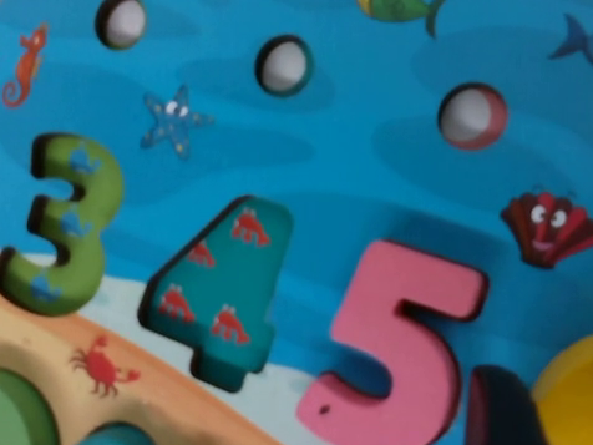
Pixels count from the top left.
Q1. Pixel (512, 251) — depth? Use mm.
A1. 127 millimeters.

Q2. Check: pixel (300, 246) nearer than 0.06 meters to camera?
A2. No.

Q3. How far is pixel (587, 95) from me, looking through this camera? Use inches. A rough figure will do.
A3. 5 inches.

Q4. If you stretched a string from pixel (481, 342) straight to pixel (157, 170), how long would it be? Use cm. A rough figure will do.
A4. 7 centimeters.

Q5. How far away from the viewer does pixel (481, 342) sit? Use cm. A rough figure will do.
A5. 13 centimeters.

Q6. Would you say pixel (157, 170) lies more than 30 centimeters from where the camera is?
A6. No.

